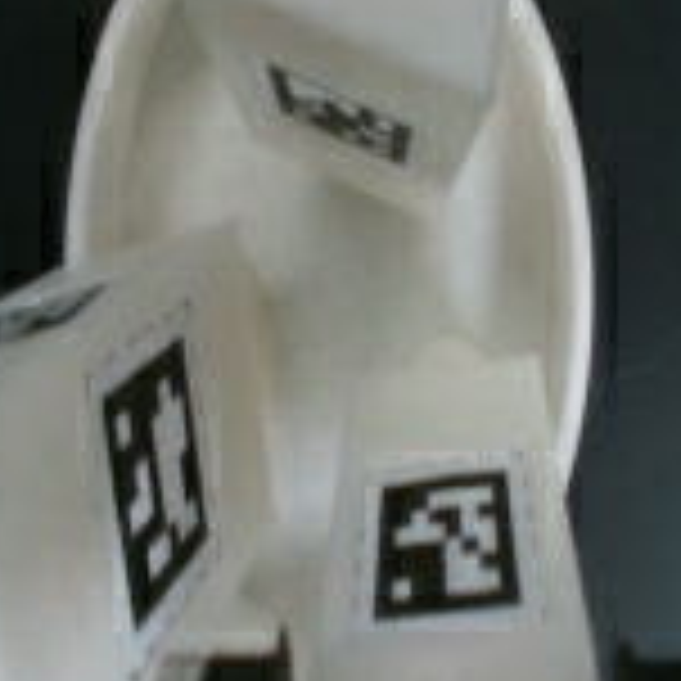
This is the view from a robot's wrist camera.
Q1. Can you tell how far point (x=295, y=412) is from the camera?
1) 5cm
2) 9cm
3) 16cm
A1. 3)

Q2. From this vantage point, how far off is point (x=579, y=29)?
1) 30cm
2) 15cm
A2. 2)

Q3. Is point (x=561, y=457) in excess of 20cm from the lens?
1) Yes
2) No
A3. 2)

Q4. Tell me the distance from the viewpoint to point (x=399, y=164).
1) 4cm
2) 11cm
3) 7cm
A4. 2)

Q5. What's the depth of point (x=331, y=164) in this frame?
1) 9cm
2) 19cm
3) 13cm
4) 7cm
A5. 3)

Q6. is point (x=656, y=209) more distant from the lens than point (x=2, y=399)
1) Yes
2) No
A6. 1)

